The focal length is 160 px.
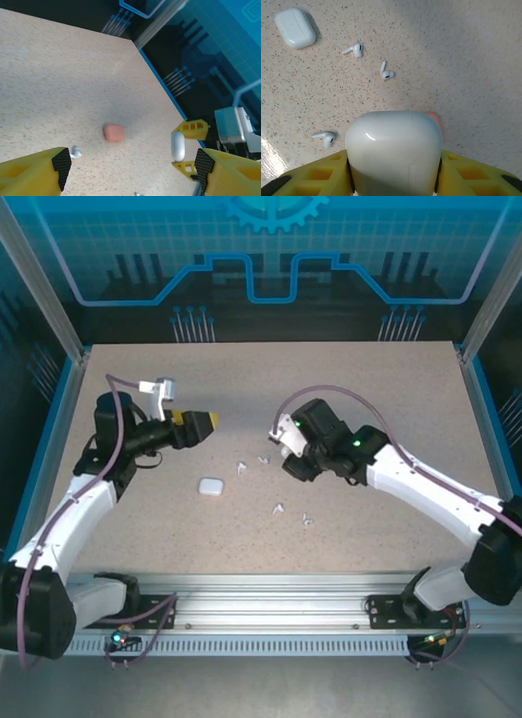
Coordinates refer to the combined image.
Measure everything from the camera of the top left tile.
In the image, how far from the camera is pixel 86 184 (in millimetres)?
311

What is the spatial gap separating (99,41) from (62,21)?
0.15m

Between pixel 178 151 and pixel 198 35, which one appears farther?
pixel 198 35

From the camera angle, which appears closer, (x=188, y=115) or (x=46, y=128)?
(x=46, y=128)

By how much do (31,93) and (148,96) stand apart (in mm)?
433

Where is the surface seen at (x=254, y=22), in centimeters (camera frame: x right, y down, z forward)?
(48.6, -29.5, 61.5)

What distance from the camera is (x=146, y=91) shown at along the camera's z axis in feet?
2.20

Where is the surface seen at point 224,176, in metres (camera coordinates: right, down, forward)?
(0.040, 0.033, 0.067)

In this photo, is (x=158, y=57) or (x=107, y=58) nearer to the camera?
(x=107, y=58)

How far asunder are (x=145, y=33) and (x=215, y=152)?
2.845ft

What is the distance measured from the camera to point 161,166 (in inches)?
18.80

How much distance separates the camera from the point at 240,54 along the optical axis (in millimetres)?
655

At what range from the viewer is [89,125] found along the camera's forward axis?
39.2 centimetres

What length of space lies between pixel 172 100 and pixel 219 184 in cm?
78.0

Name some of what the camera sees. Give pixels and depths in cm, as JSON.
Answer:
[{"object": "white earbud", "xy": [75, 152], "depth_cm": 32.3}, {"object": "salmon-pink case", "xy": [114, 132], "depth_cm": 40.4}]

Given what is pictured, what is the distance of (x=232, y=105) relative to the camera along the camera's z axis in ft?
2.28

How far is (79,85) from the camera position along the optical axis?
44.2 cm

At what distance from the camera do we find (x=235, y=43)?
0.66 m
